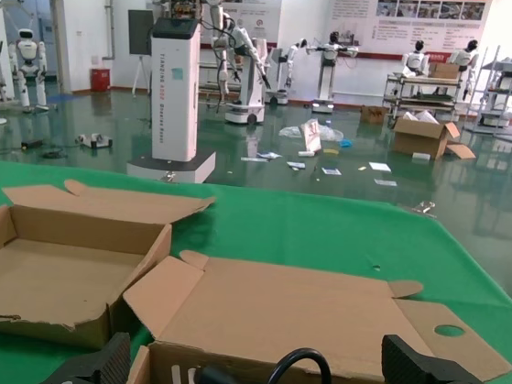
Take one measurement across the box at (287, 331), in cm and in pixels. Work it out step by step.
Actual size ≈ 30.0 cm
Endpoints: (147, 325), (484, 341)
Size in pixels = √((484 − 147)² + (341 − 325)²) = 337 px
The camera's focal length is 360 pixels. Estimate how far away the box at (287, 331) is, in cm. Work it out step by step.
Distance from the camera = focal length × actual size / size in pixels = 360 × 30.0 / 337 = 32.0 cm
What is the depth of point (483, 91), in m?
5.814
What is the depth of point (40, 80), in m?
5.536
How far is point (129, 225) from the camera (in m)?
0.496
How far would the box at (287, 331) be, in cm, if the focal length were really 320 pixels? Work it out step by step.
Distance from the camera = focal length × actual size / size in pixels = 320 × 30.0 / 337 = 28.5 cm
